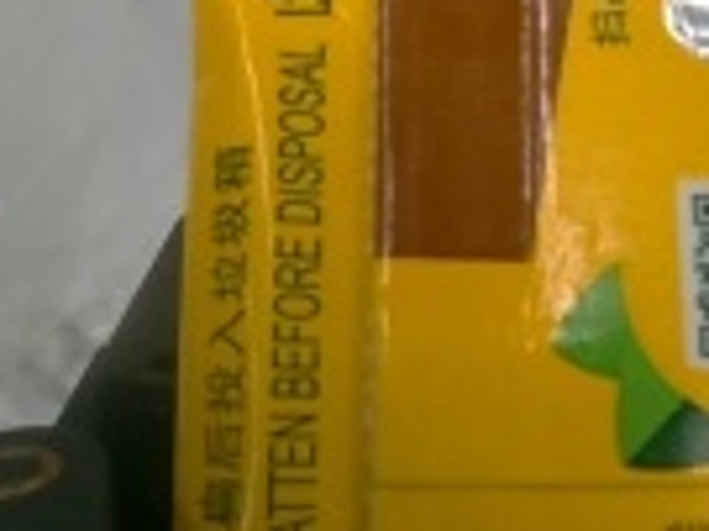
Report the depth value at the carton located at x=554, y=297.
7.0 cm
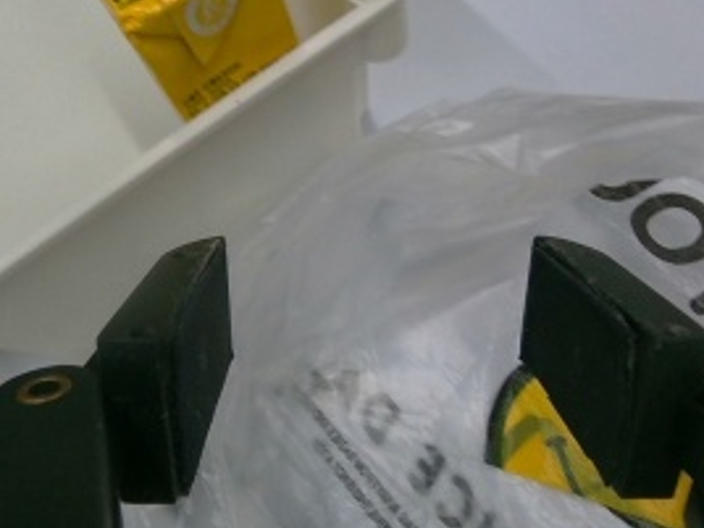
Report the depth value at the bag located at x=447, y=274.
20.6 cm
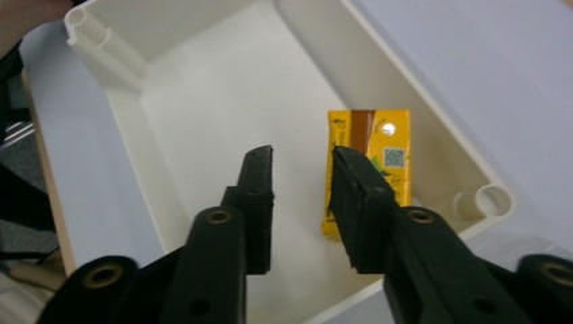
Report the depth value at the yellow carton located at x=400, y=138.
13.8 cm
